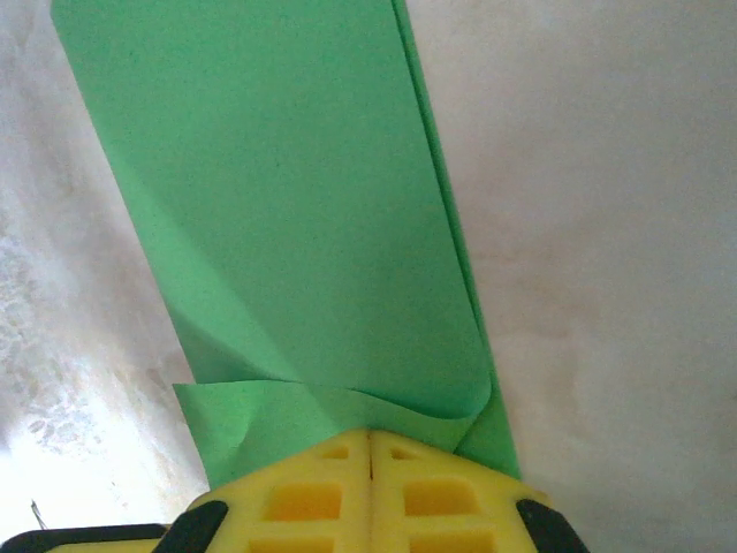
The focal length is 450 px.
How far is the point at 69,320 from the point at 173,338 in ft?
0.325

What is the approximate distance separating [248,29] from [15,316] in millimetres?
281

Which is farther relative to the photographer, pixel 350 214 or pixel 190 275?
pixel 190 275

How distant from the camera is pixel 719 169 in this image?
0.044 metres

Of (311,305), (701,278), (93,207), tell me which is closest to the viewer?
(701,278)

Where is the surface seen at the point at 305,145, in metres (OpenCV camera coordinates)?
(-0.011, -0.023, 0.077)

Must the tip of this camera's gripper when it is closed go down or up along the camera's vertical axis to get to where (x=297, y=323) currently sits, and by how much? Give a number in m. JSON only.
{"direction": "up", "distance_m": 0.027}

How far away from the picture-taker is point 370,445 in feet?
0.266

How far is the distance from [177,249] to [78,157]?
0.054m

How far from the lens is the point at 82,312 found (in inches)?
7.33

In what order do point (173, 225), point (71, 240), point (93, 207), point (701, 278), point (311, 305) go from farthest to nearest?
point (71, 240) > point (93, 207) > point (173, 225) > point (311, 305) > point (701, 278)

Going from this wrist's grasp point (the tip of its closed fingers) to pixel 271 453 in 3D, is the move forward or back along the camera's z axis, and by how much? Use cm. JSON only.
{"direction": "forward", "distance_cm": 2.6}

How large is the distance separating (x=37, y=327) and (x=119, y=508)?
0.117m

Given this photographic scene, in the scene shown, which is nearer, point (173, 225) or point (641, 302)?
point (641, 302)

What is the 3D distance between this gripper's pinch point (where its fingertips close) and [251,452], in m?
0.049

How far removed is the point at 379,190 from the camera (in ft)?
0.232

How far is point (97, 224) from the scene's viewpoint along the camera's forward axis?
0.476 feet

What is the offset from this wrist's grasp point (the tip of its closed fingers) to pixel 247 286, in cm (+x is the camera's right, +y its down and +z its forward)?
(-2.8, -3.4, 0.9)

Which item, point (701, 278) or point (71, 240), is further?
point (71, 240)

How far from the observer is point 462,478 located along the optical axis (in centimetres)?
6.9

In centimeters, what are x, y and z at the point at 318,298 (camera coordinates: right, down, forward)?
(-1.0, 0.3, 8.8)

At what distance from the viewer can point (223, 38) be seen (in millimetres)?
81

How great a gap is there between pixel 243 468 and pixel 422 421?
3.02 inches

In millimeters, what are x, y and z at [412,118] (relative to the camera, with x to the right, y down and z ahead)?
(6, -23, 63)

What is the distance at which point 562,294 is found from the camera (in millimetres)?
58

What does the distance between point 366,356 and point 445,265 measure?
0.027 m

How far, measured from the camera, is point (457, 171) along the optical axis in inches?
2.43
